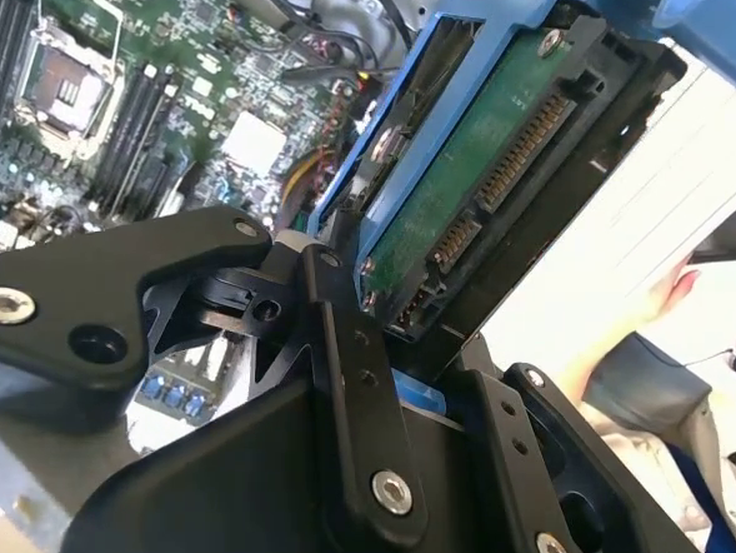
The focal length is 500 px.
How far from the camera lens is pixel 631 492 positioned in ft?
0.31

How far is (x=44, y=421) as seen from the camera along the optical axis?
0.208 feet

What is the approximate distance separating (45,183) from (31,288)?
0.49 m

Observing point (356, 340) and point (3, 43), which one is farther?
point (3, 43)

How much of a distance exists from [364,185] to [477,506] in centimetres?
10.9

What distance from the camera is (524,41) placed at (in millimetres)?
108

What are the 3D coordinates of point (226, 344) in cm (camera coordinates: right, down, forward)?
(-14.9, 7.2, 52.3)

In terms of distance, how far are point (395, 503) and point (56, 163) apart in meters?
0.52

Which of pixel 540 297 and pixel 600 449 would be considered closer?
pixel 600 449

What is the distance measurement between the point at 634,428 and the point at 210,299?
1.21 meters

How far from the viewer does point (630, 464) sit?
0.89 metres

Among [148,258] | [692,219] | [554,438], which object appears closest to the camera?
[148,258]

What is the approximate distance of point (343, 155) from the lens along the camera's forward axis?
419 millimetres

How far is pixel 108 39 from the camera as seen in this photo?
16.21 inches

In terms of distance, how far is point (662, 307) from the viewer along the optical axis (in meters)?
0.68

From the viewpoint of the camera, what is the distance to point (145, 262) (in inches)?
3.31

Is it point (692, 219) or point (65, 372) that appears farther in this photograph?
point (692, 219)

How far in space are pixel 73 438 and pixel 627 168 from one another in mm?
556

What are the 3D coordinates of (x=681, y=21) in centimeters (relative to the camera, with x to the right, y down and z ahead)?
(4.9, -4.0, 7.6)

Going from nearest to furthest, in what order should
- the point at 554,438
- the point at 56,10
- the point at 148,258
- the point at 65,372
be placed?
the point at 65,372 < the point at 148,258 < the point at 554,438 < the point at 56,10

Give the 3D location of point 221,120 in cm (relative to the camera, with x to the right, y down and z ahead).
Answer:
(-13.4, -14.3, 45.0)

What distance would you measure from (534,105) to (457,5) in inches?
2.90

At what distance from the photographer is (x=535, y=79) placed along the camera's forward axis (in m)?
0.10
